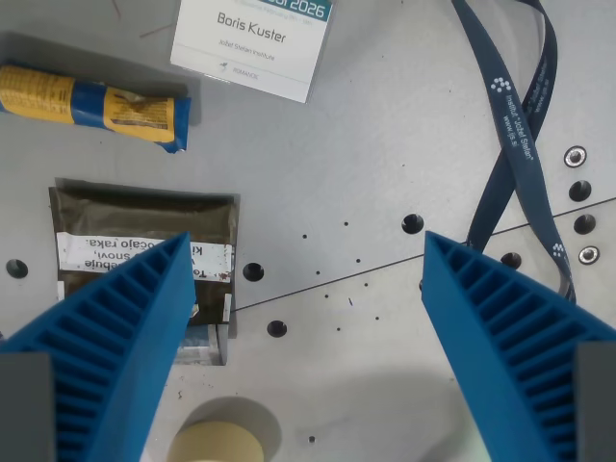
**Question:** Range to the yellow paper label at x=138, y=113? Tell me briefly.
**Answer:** Approximately 40.8 centimetres.

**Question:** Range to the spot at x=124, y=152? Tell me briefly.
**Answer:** Approximately 45.2 centimetres.

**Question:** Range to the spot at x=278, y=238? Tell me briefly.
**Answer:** Approximately 48.4 centimetres.

